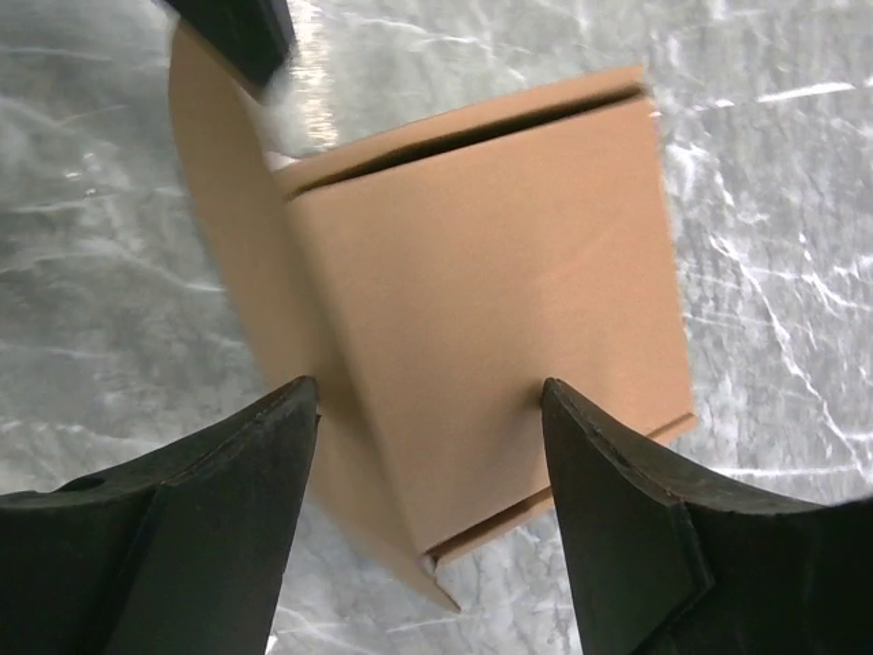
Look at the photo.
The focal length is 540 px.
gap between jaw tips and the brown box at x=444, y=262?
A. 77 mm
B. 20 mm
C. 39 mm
C
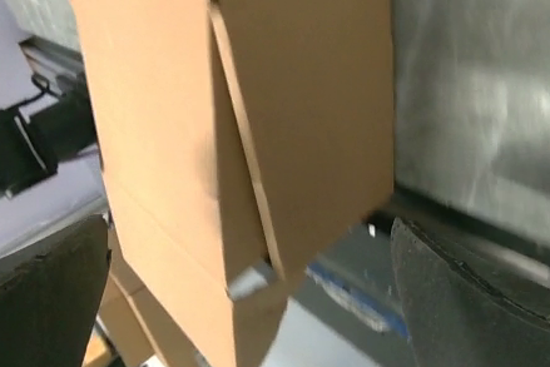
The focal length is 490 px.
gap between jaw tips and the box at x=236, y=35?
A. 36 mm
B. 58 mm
B
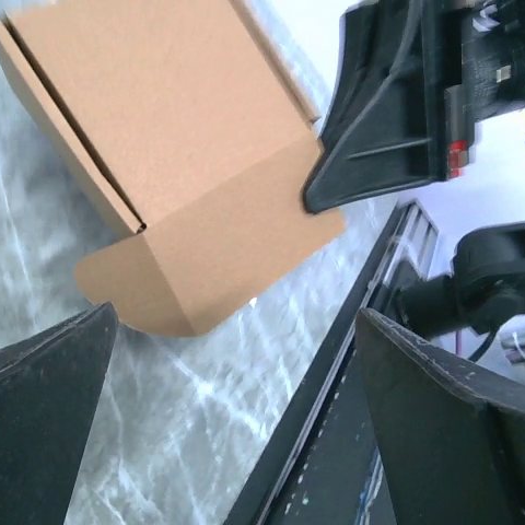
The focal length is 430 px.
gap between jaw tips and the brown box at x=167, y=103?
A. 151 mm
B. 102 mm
B
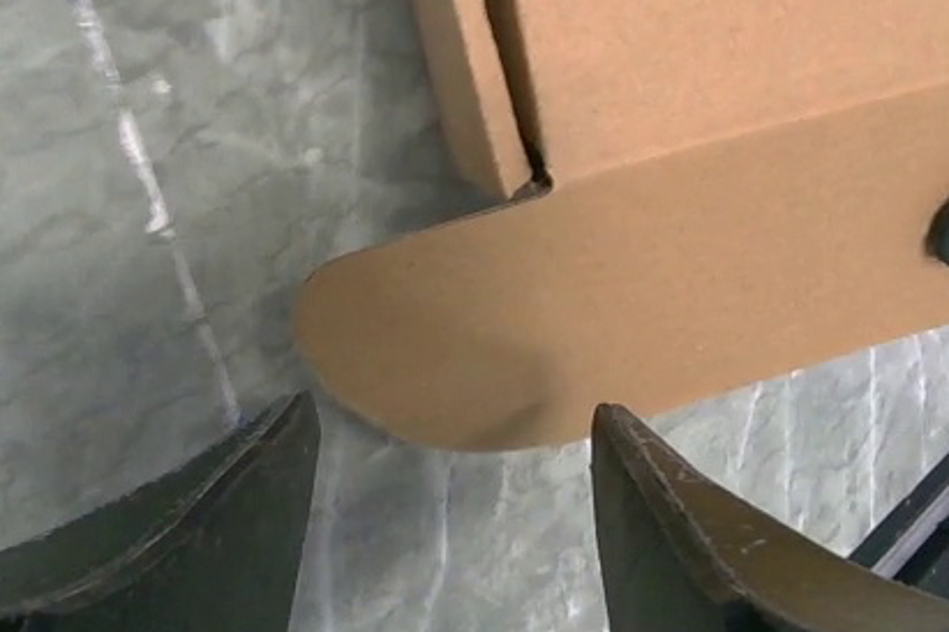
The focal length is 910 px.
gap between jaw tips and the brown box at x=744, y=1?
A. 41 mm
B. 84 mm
B
